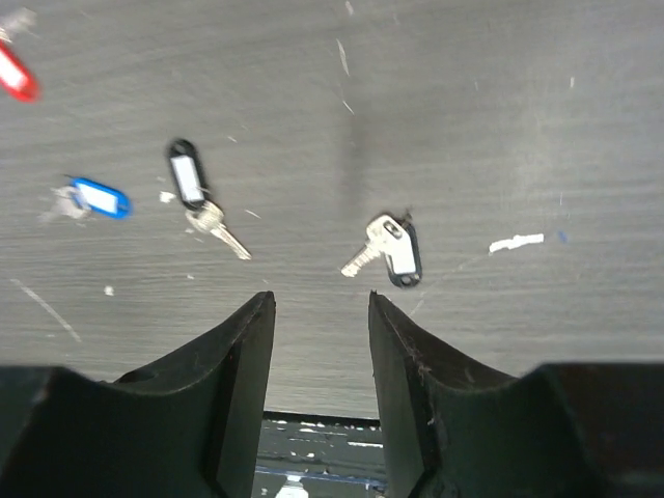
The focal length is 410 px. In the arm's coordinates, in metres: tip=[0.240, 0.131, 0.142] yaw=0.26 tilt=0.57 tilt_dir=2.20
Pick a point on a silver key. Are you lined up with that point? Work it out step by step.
Silver key: at (384, 230)
Going straight down, the gripper lands at: (366, 218)
Offset right in the picture ≈ 0.012 m
Offset up in the picture ≈ -0.007 m
Picture right, in the arm's axes = (cos(yaw), sin(yaw)) = (cos(0.26), sin(0.26)) = (0.966, 0.257)
Picture up, in the arm's axes = (-sin(yaw), cos(yaw)) = (-0.257, 0.966)
Move = offset right × picture right + offset up × picture up = 0.012 × (0.966, 0.257) + (-0.007) × (-0.257, 0.966) = (0.013, -0.004) m
Goal = tip + move = (0.240, 0.131) + (0.013, -0.004) = (0.253, 0.127) m
Length of the move = √(0.013² + (-0.004)²) = 0.014 m
Lined up (within 0.02 m)? 0.014 < 0.02, so yes
